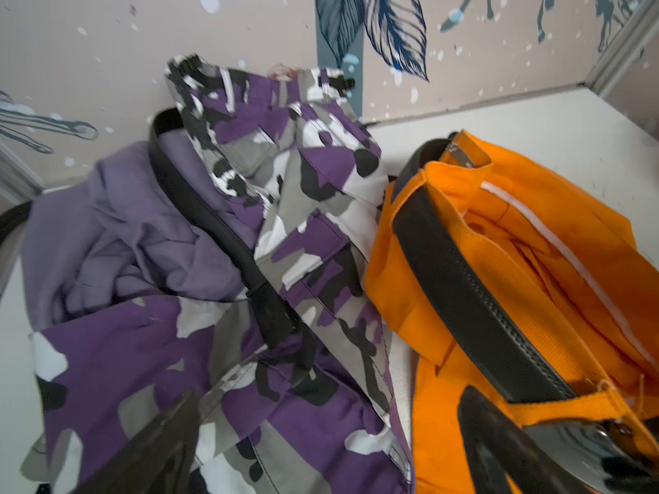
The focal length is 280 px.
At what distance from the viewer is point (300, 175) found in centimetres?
35.9

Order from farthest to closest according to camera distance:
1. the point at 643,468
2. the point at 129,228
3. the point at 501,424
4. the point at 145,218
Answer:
the point at 129,228
the point at 145,218
the point at 643,468
the point at 501,424

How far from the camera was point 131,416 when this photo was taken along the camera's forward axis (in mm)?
230

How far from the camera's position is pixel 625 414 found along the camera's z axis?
0.13m

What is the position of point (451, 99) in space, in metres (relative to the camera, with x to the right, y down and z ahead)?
(0.266, -0.303, 0.606)

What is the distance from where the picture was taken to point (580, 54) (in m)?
0.60

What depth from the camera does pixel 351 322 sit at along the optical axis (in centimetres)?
26.5

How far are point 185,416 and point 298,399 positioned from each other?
23.7 centimetres

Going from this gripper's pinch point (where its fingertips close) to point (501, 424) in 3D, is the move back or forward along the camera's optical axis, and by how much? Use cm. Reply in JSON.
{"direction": "back", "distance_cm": 2.0}

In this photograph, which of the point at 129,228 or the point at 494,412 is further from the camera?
the point at 129,228

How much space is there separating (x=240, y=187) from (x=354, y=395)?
26.5 cm

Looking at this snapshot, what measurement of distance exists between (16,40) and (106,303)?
0.36 m

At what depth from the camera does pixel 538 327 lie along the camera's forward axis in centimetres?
15.3

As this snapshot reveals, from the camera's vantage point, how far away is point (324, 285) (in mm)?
290

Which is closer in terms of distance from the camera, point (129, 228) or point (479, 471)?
point (479, 471)

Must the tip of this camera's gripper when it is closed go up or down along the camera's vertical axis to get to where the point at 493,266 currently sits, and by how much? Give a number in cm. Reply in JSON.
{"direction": "up", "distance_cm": 3.8}

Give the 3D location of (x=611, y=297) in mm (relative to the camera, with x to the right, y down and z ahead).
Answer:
(300, 50, 300)

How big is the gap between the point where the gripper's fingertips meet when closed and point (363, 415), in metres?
0.22

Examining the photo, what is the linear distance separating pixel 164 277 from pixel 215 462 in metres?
0.20

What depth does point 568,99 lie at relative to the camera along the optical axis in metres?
0.60

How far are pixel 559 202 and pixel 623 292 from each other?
4.30 inches

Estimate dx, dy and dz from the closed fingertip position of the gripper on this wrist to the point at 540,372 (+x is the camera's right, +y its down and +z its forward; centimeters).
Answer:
(10.9, 1.1, 4.8)

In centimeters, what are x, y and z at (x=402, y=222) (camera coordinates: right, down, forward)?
(5.0, -1.6, 19.3)

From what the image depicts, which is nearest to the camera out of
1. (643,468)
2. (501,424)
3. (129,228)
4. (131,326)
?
(501,424)

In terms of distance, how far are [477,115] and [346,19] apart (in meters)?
0.32

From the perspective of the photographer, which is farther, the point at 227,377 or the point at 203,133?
the point at 203,133

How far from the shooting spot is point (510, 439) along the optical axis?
0.234 feet
